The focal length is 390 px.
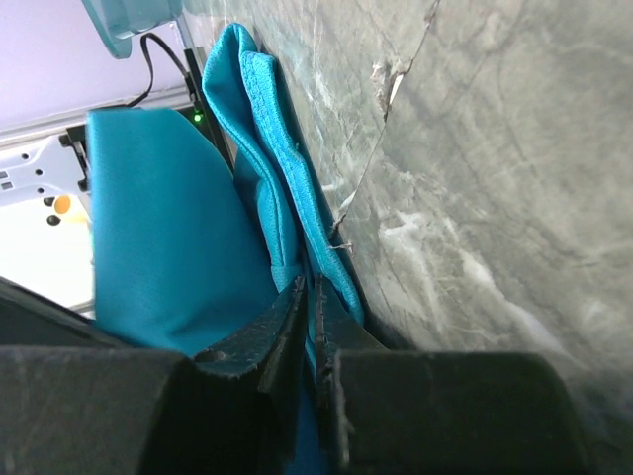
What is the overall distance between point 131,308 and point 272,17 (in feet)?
0.376

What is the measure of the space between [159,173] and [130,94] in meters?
0.659

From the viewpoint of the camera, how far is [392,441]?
29mm

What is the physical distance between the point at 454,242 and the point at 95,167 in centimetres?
15.3

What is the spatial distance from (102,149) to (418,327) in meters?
0.146

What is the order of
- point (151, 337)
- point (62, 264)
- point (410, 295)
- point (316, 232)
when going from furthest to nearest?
1. point (62, 264)
2. point (151, 337)
3. point (316, 232)
4. point (410, 295)

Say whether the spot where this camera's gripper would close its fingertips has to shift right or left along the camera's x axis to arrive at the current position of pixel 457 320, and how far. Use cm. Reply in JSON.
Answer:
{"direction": "right", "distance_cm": 2.8}

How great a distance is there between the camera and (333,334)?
0.088 metres

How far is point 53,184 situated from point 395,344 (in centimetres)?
42.5

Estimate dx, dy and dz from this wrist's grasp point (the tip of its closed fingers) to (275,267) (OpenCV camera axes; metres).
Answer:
(-0.014, -0.005, 0.008)

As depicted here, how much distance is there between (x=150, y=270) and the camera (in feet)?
0.496

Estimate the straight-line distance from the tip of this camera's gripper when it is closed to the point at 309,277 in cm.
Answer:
0.2

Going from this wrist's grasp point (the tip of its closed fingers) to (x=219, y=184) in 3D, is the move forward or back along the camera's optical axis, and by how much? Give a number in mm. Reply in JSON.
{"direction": "forward", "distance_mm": 28}

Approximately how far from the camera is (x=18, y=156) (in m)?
0.378

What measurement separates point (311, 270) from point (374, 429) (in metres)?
0.121

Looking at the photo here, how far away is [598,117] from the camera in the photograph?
33 mm

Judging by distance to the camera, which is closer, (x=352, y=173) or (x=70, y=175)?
(x=352, y=173)

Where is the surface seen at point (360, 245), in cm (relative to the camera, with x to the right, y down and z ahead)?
(1.0, 0.3, 10.4)

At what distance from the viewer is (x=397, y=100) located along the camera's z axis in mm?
64

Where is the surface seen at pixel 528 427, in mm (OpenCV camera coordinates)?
(16, 15, 30)

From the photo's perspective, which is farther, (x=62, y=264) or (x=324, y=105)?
(x=62, y=264)

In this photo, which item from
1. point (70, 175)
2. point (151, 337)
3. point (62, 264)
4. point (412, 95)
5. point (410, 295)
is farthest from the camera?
point (62, 264)

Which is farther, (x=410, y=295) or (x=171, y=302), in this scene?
(x=171, y=302)

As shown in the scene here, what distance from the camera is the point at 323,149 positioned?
108 mm

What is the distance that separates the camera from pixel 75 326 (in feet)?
0.437

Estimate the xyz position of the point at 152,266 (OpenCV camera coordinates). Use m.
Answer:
(-0.067, 0.012, 0.152)

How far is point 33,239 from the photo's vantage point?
2273 mm
